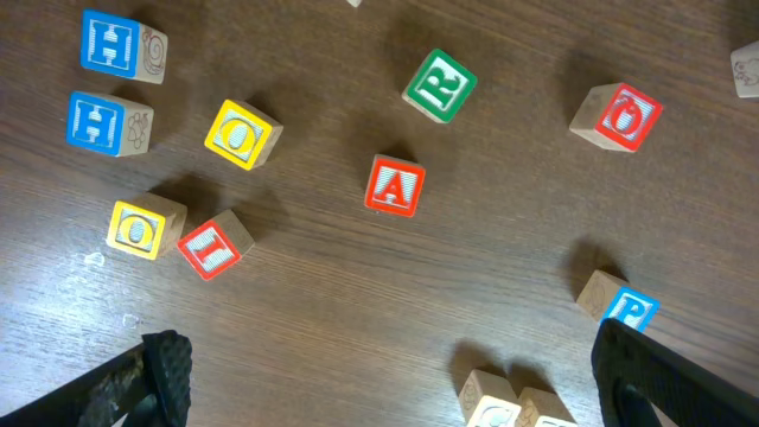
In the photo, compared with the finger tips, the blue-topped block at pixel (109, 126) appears higher.
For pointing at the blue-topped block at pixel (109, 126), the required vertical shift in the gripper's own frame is up.
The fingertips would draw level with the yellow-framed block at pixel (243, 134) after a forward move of 0.15 meters.
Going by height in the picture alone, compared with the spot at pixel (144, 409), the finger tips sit higher.
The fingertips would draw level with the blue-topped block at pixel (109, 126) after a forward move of 0.14 meters.
